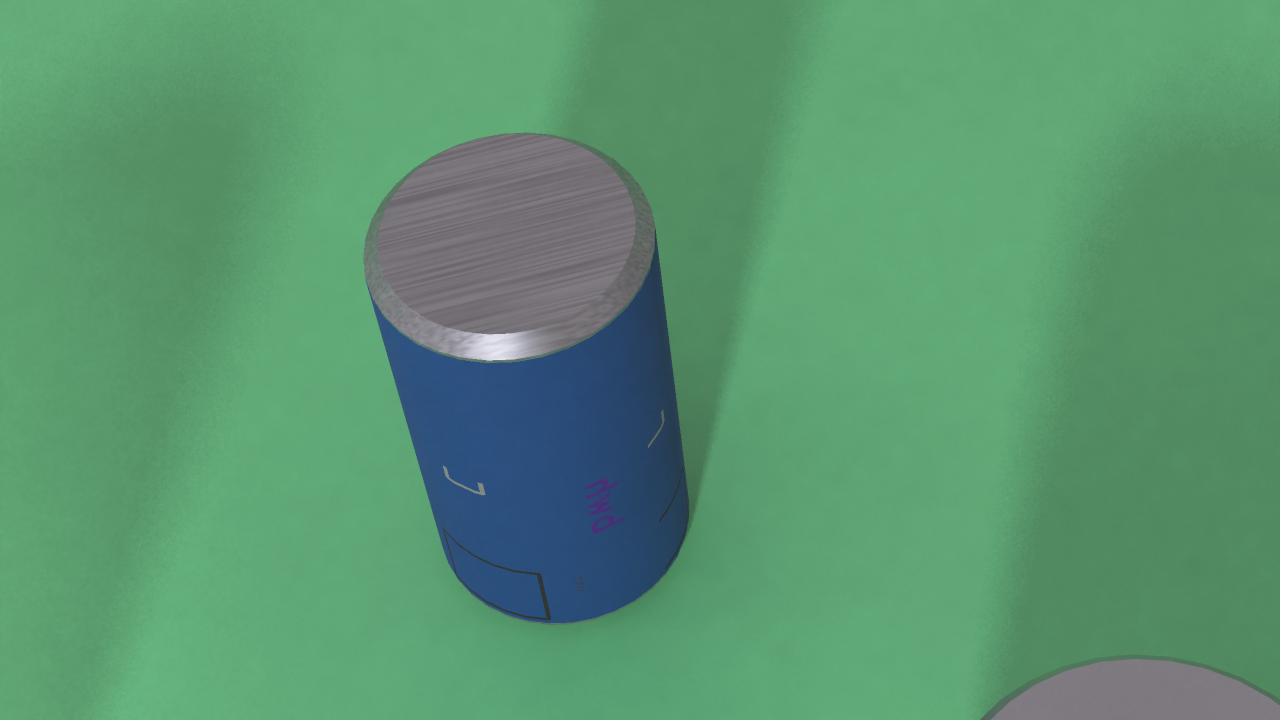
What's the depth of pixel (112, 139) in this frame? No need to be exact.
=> 709 mm
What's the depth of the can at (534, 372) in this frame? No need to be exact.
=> 502 mm
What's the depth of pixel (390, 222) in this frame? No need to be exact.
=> 518 mm
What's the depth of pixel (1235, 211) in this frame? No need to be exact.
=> 656 mm
